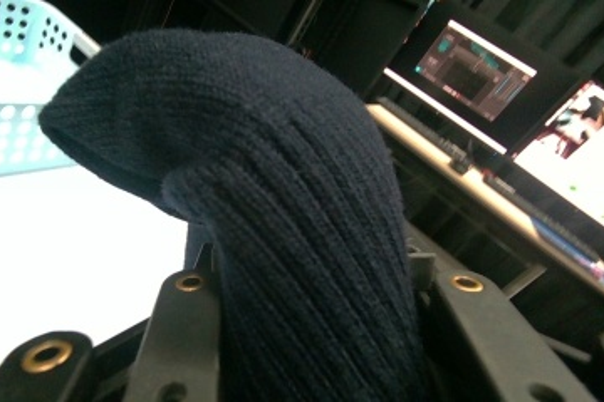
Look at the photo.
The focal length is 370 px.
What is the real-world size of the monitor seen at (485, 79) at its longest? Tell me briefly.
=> It's about 0.564 metres long.
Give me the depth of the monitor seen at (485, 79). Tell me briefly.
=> 1.362 metres from the camera.
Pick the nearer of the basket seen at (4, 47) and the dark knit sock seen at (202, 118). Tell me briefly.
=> The dark knit sock is in front.
